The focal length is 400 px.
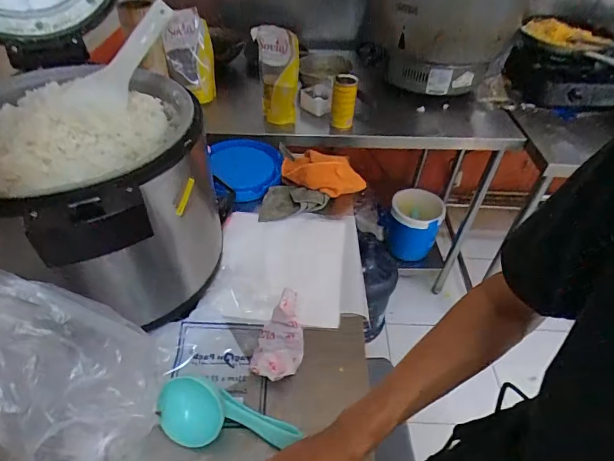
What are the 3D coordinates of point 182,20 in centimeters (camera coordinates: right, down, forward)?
(-34.5, -58.2, 110.5)

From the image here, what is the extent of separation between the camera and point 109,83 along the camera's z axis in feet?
1.827

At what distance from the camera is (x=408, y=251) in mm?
1715

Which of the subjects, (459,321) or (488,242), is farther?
(488,242)

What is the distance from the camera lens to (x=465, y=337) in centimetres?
41.8

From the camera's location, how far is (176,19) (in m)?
1.109

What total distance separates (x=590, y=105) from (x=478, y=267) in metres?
0.960

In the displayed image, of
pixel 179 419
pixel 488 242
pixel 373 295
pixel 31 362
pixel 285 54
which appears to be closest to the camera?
pixel 31 362

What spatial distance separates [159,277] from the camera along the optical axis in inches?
25.54

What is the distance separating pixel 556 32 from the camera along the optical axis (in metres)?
1.460

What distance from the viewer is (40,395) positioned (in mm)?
398

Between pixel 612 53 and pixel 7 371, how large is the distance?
1.894 metres

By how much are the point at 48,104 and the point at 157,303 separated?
32.2 centimetres

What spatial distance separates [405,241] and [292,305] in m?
1.189

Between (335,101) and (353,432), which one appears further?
(335,101)

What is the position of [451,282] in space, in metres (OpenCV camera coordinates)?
(0.625, 0.226, 1.729)

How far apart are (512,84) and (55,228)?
1503 millimetres

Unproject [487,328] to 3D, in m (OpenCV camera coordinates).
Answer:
(0.188, 0.102, 0.415)

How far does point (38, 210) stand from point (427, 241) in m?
1.523

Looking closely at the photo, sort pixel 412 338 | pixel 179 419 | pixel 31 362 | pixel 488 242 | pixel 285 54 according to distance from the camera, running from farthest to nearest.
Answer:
pixel 488 242, pixel 412 338, pixel 285 54, pixel 179 419, pixel 31 362

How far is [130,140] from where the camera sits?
0.553 metres

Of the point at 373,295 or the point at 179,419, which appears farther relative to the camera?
the point at 373,295

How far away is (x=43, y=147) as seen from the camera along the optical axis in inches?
19.84
